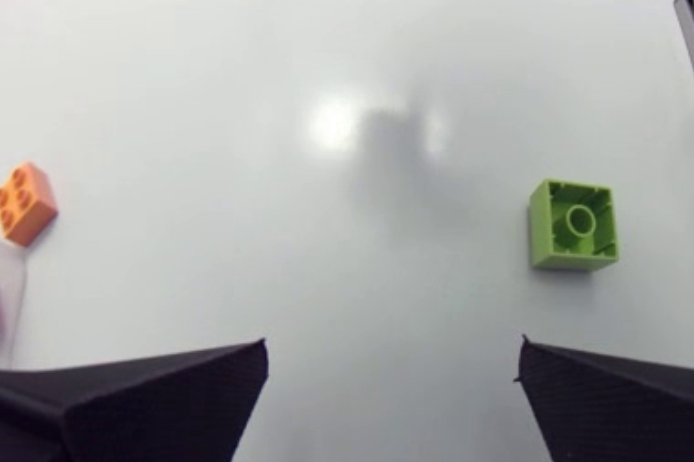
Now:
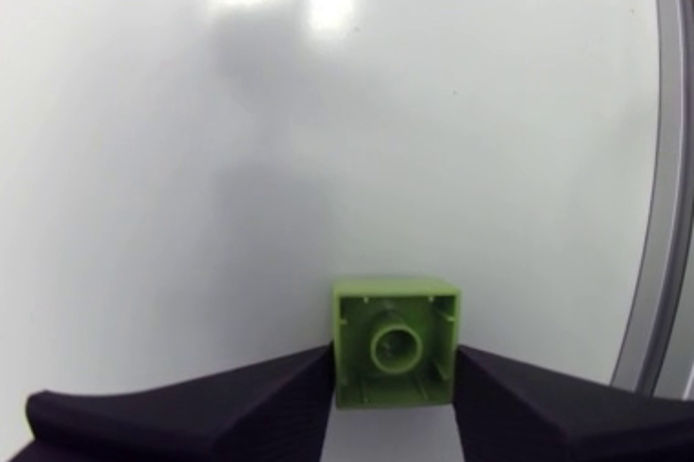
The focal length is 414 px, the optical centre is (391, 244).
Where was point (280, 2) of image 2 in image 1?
[479, 51]
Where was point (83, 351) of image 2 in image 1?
[338, 247]
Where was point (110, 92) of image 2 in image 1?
[376, 85]
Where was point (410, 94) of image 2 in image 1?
[560, 103]
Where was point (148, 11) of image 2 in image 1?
[397, 46]
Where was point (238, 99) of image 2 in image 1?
[465, 98]
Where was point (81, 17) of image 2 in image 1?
[344, 42]
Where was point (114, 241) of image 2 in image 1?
[381, 169]
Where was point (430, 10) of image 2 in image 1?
[561, 61]
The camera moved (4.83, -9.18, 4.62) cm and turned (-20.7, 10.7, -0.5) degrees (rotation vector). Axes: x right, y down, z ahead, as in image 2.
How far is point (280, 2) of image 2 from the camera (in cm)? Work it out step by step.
In image 1: (479, 51)
Lens distortion: too large to triangulate
Depth ≈ 10.8 cm
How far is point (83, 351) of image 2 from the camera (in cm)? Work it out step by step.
In image 1: (338, 247)
Lens distortion: too large to triangulate
Depth ≈ 10.3 cm
